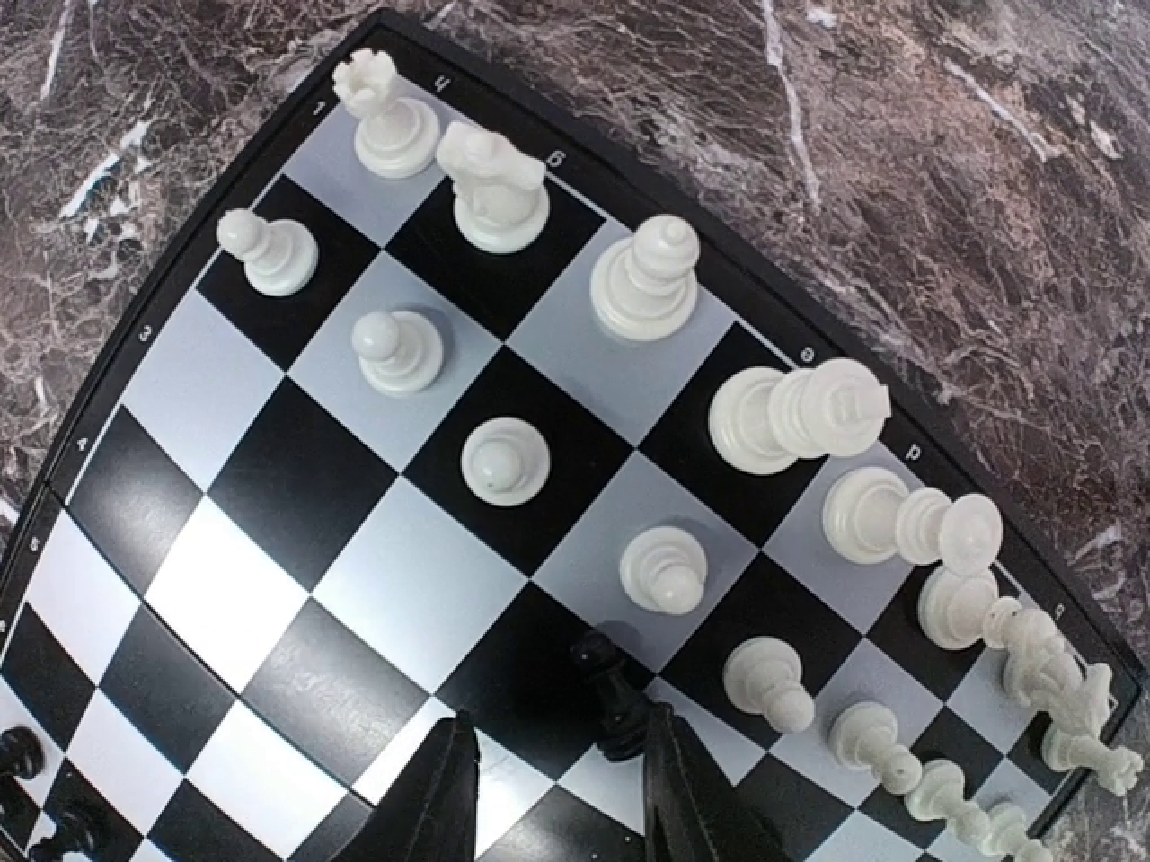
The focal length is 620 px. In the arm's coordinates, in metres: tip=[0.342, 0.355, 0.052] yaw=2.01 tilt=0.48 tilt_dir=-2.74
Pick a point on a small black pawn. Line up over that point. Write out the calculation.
Small black pawn: pixel (624, 708)
Where the gripper would land: (558, 700)
Offset right in the picture ≈ 0.013 m
Offset up in the picture ≈ -0.001 m
Picture right, in the arm's axes = (cos(yaw), sin(yaw)) = (cos(2.01), sin(2.01)) = (-0.425, 0.905)
Picture up, in the arm's axes = (-sin(yaw), cos(yaw)) = (-0.905, -0.425)
Move = offset right × picture right + offset up × picture up = 0.013 × (-0.425, 0.905) + (-0.001) × (-0.905, -0.425) = (-0.005, 0.012) m
Target = tip + move = (0.342, 0.355) + (-0.005, 0.012) = (0.337, 0.367) m
Length of the move = √((-0.005)² + 0.012²) = 0.013 m
Lined up to begin with (within 0.02 m)? 0.013 < 0.02, so yes
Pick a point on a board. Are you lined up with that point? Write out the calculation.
Board: pixel (261, 582)
Where the gripper would land: (558, 700)
Offset right in the picture ≈ -0.060 m
Offset up in the picture ≈ 0.022 m
Picture right, in the arm's axes = (cos(yaw), sin(yaw)) = (cos(2.01), sin(2.01)) = (-0.425, 0.905)
Picture up, in the arm's axes = (-sin(yaw), cos(yaw)) = (-0.905, -0.425)
Move = offset right × picture right + offset up × picture up = -0.060 × (-0.425, 0.905) + 0.022 × (-0.905, -0.425) = (0.006, -0.064) m
Target = tip + move = (0.342, 0.355) + (0.006, -0.064) = (0.348, 0.291) m
Length of the move = √(0.006² + (-0.064)²) = 0.064 m
Lined up (within 0.02 m)? 0.064 ≥ 0.02, so no
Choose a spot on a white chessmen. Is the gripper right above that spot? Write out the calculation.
White chessmen: pixel (277, 252)
Where the gripper would land: (558, 700)
Offset right in the picture ≈ -0.053 m
Offset up in the picture ≈ 0.087 m
Picture right, in the arm's axes = (cos(yaw), sin(yaw)) = (cos(2.01), sin(2.01)) = (-0.425, 0.905)
Picture up, in the arm's axes = (-sin(yaw), cos(yaw)) = (-0.905, -0.425)
Move = offset right × picture right + offset up × picture up = -0.053 × (-0.425, 0.905) + 0.087 × (-0.905, -0.425) = (-0.056, -0.085) m
Target = tip + move = (0.342, 0.355) + (-0.056, -0.085) = (0.286, 0.270) m
Length of the move = √((-0.056)² + (-0.085)²) = 0.102 m
Lined up (within 0.02 m)? 0.102 ≥ 0.02, so no
